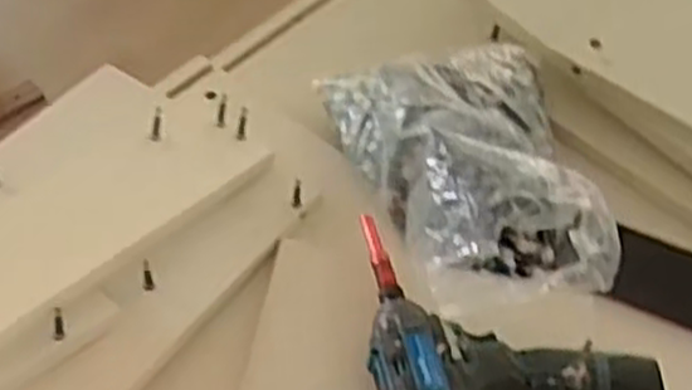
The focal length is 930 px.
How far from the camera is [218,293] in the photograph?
0.755 metres

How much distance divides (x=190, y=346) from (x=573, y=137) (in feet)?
1.454

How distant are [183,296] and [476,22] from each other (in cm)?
47.1

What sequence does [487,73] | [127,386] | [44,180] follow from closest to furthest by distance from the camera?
[127,386]
[44,180]
[487,73]

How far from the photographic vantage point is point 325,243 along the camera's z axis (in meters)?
0.785

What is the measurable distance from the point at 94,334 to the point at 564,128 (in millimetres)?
509

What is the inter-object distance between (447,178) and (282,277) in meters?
0.161

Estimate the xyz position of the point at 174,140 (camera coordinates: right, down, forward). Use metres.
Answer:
(-0.158, -0.050, 0.846)

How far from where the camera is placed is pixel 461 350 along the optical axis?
2.220 ft

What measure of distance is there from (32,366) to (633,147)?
0.588 meters

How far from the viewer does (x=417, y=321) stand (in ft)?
2.242

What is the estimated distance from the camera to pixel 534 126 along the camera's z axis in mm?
873

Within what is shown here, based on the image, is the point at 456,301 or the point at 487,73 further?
the point at 487,73

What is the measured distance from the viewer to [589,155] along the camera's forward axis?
0.933 meters

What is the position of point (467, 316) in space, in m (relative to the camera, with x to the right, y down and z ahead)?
(0.092, 0.092, 0.709)

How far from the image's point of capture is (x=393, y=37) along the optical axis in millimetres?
996

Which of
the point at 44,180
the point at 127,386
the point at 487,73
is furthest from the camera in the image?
the point at 487,73

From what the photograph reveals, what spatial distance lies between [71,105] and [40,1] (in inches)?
68.21

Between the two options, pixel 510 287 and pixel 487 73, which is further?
pixel 487 73

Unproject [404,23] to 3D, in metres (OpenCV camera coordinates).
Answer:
(0.062, -0.183, 1.005)

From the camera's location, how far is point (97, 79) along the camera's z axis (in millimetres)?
899

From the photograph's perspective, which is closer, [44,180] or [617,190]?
[44,180]

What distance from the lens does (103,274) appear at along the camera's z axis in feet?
2.329
